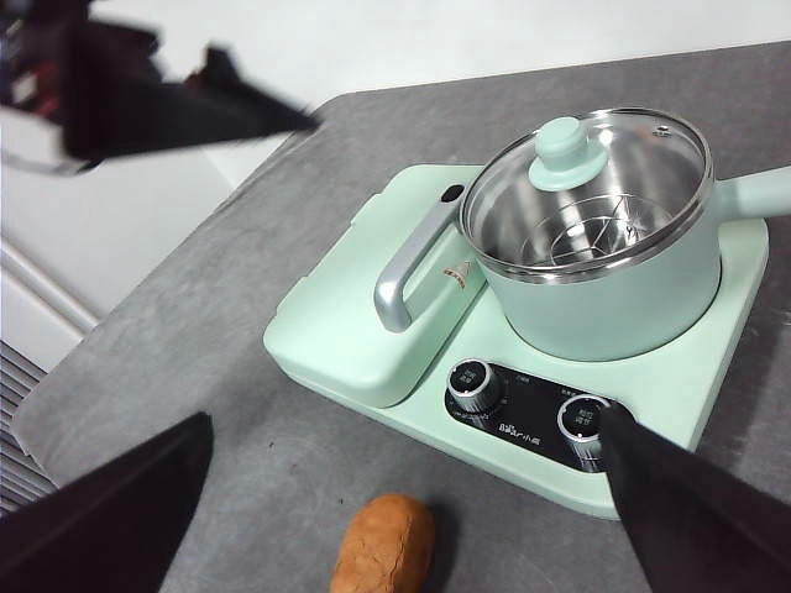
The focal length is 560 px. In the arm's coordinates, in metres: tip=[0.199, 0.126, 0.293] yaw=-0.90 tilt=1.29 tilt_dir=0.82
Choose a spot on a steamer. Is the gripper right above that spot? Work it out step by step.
Steamer: pixel (618, 297)
Where the gripper would land: below the picture
Offset right in the picture ≈ 0.064 m
Offset up in the picture ≈ 0.178 m
Picture right, in the arm's axes = (cos(yaw), sin(yaw)) = (cos(-0.90), sin(-0.90)) = (0.622, -0.783)
Picture up, in the arm's axes = (-sin(yaw), cos(yaw)) = (0.783, 0.622)
Move = offset right × picture right + offset up × picture up = 0.064 × (0.622, -0.783) + 0.178 × (0.783, 0.622) = (0.179, 0.061) m
Target = tip + move = (0.199, 0.126) + (0.179, 0.061) = (0.378, 0.187) m
Distance to move = √(0.179² + 0.061²) = 0.189 m
Lined up (within 0.02 m)? 0.189 ≥ 0.02, so no
